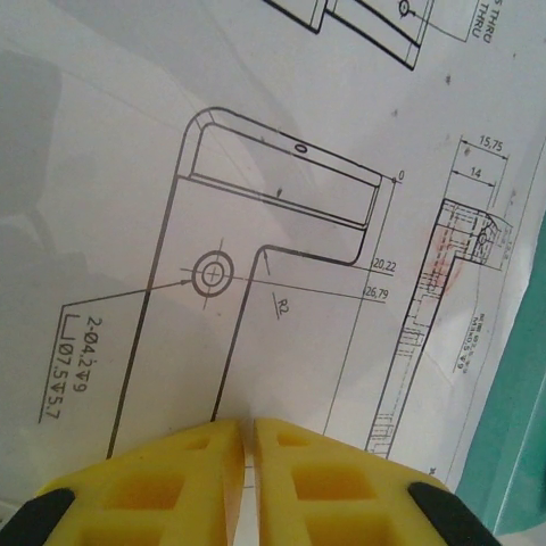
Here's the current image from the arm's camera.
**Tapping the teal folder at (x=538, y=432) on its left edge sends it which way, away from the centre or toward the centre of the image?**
away from the centre

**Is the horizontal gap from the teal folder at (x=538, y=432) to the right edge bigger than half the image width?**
no

